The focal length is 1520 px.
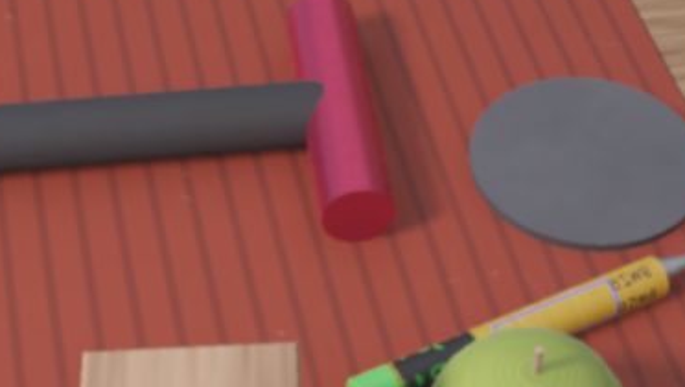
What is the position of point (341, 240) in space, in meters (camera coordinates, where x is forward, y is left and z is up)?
(0.546, 0.000, -0.017)

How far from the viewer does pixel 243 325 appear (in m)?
0.521

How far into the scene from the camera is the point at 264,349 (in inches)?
15.80

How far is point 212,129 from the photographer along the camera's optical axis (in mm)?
560

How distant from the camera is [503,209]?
0.553 meters

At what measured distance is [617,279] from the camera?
51.5 cm

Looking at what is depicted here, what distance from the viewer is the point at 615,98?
0.596 meters

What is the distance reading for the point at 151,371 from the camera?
1.301ft

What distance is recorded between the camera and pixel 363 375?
0.489m

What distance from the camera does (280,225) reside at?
21.77 inches
